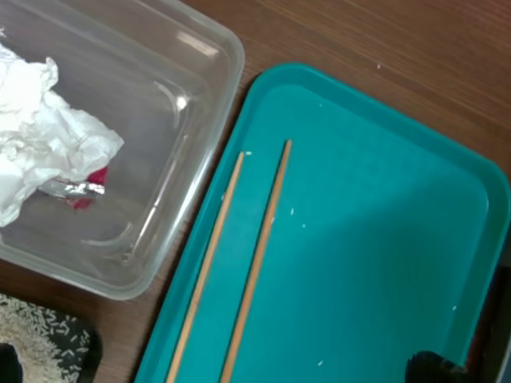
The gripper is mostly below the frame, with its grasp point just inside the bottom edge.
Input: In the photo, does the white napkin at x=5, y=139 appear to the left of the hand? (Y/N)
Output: Y
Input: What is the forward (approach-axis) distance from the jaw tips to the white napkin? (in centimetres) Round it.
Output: 20 cm forward.
